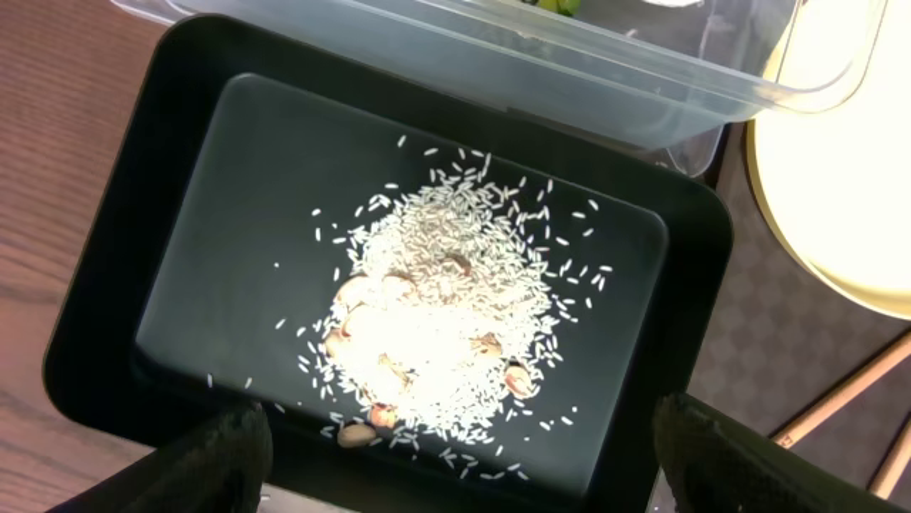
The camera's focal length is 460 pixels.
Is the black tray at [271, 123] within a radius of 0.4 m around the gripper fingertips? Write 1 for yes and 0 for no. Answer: 1
